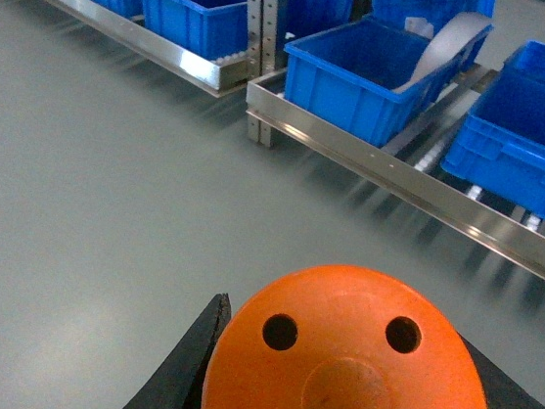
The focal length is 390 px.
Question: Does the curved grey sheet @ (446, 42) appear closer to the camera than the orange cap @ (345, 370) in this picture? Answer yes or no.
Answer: no

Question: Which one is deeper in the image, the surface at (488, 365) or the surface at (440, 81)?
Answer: the surface at (440, 81)

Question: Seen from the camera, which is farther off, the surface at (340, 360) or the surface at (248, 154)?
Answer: the surface at (248, 154)

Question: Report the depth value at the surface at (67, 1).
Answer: 1.69 m

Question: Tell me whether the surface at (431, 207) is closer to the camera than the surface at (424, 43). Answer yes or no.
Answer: yes

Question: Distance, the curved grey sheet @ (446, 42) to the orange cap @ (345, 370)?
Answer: 1.40 m

